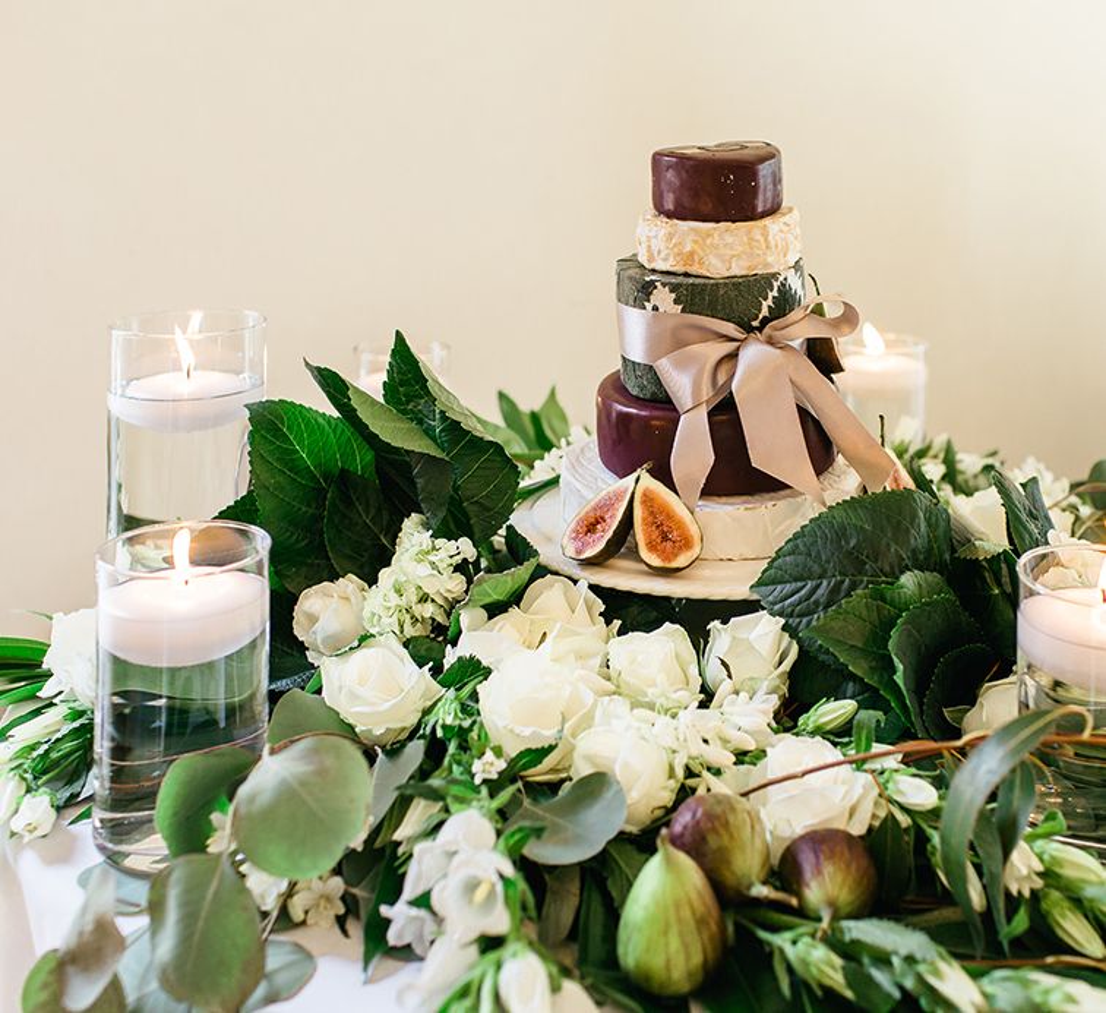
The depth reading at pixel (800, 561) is 118.4 centimeters.
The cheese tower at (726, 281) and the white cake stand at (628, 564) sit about 17.3 centimeters from each other.
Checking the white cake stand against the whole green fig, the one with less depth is the whole green fig.
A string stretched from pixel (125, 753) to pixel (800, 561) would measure 37.1 centimeters.
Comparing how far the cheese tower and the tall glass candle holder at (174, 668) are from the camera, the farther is the cheese tower.
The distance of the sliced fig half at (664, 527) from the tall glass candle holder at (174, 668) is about 30.3 centimeters.
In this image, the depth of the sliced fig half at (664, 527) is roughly 124.8 centimeters.
